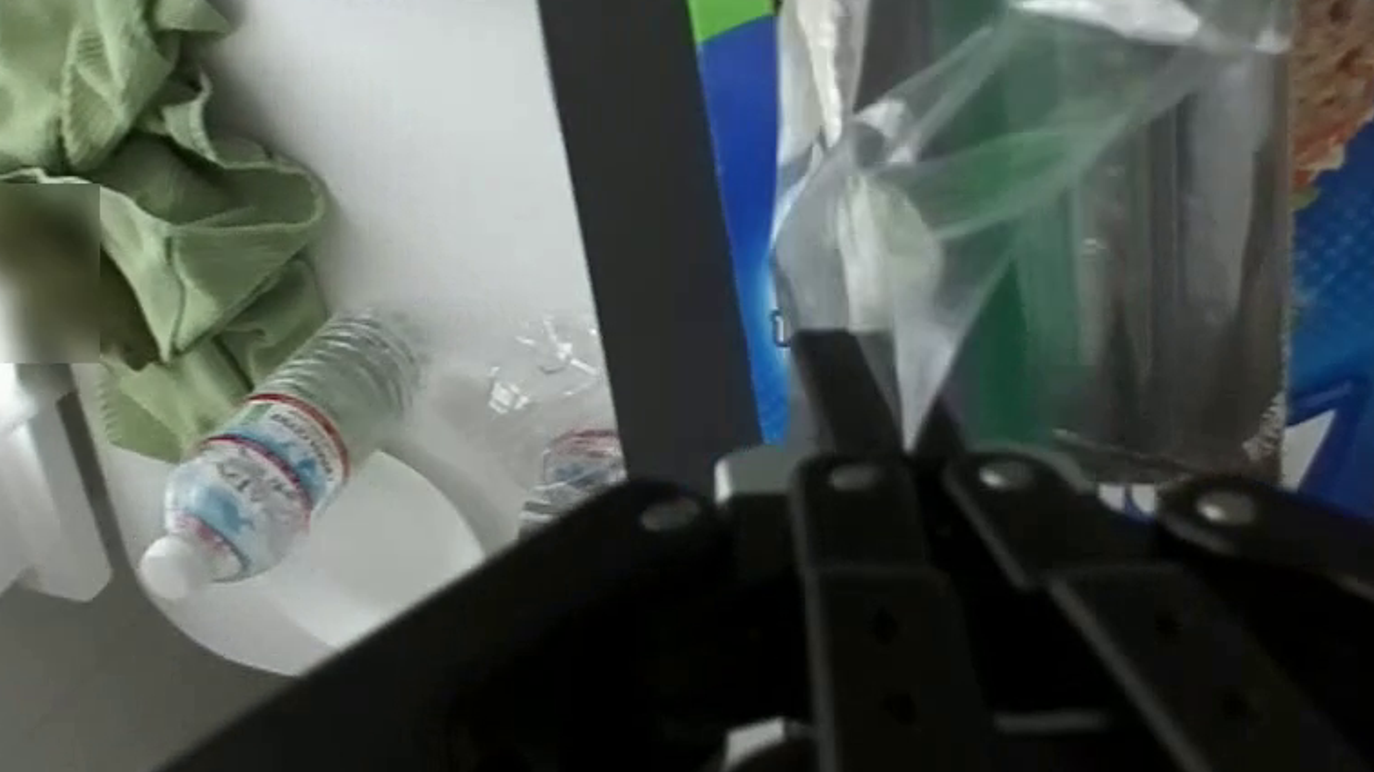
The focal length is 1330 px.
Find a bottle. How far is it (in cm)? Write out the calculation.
Location: (249, 487)
Edges: (237, 415), (326, 503)
Size in pixels = √((326 − 237)² + (503 − 415)²) = 125 px
Physical size ≈ 5.7 cm
Depth = focal length × physical size ÷ size in pixels = 1330 × 5.7 ÷ 125 = 60.6 cm
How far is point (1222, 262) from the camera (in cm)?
24.0
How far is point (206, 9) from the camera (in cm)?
63.1
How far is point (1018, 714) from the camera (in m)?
0.100
